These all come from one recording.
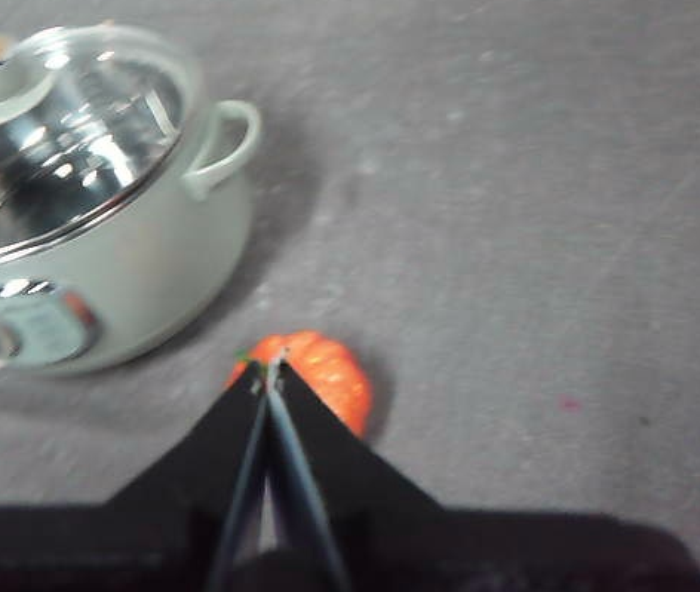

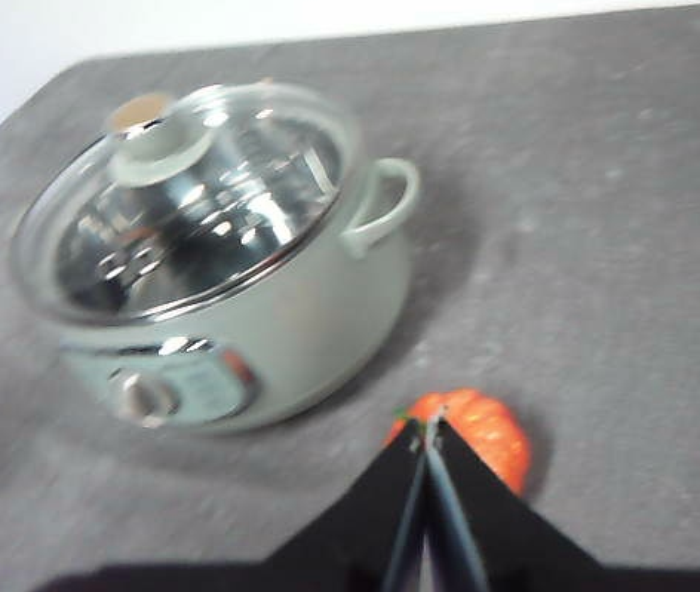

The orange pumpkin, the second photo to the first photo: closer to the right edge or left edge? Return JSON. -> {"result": "left edge"}
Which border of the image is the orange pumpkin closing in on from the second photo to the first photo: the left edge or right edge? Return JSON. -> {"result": "left edge"}
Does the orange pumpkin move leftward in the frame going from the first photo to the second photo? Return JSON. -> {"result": "no"}
